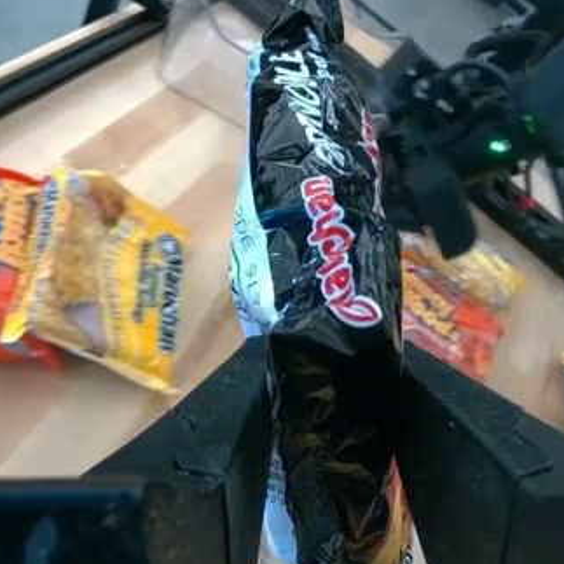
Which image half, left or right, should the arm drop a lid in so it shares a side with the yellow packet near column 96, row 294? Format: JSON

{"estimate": "left"}

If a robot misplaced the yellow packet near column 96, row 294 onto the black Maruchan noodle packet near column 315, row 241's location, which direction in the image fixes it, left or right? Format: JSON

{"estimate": "left"}

